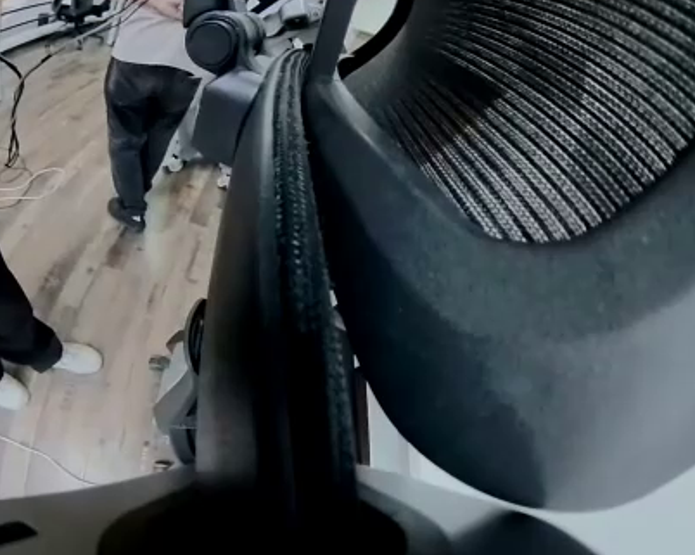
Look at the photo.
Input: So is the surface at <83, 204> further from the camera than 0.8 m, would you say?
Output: Yes.
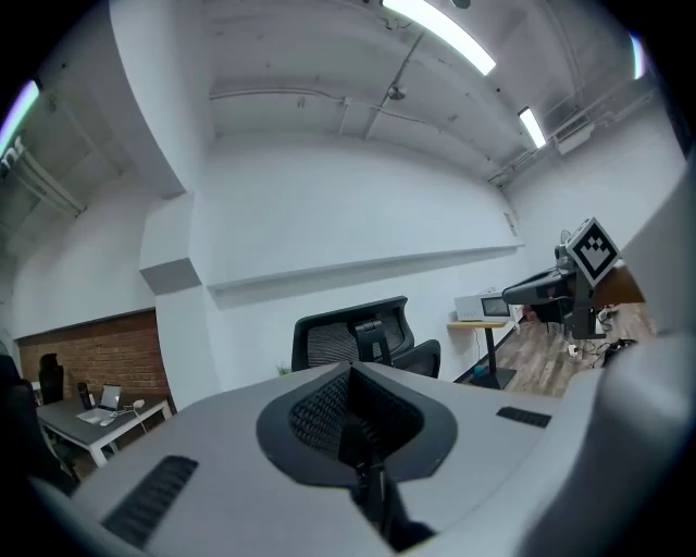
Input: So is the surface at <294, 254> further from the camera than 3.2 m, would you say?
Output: No.
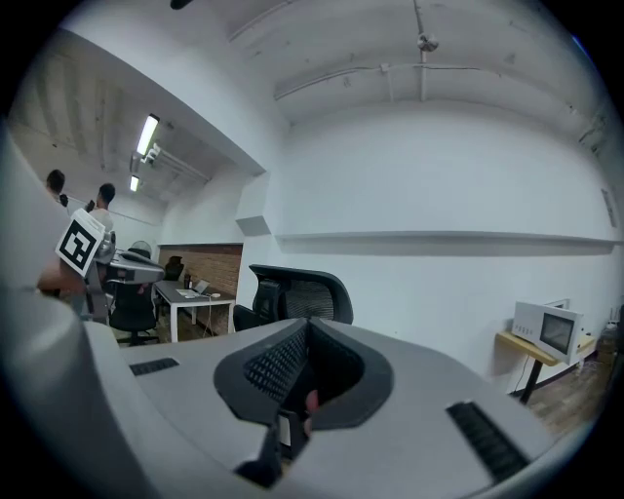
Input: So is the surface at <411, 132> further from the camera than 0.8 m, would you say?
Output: Yes.
